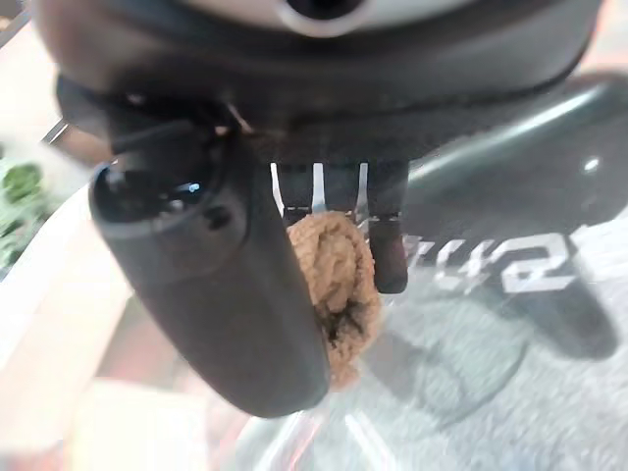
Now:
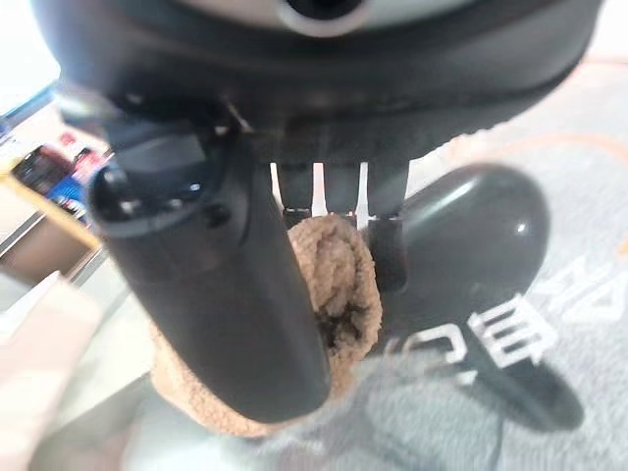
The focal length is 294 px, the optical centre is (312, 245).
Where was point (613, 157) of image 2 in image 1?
out of view
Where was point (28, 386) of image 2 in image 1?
[108, 259]
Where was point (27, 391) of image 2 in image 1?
[108, 263]
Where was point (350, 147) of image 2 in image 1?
on the gripper
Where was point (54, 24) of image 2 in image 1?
on the gripper
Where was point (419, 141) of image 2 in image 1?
on the gripper
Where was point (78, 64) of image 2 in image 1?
on the gripper
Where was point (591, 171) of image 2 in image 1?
out of view
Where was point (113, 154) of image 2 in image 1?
on the gripper
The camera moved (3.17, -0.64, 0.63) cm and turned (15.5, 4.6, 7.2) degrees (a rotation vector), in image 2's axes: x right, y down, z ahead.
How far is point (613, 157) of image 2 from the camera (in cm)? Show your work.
Same point in image 1: out of view, so can't triangulate
Depth by eye ≈ 14.1 cm
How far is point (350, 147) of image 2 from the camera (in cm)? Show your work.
Same point in image 1: it moves with the camera, so can't triangulate
Depth by eye ≈ 6.2 cm
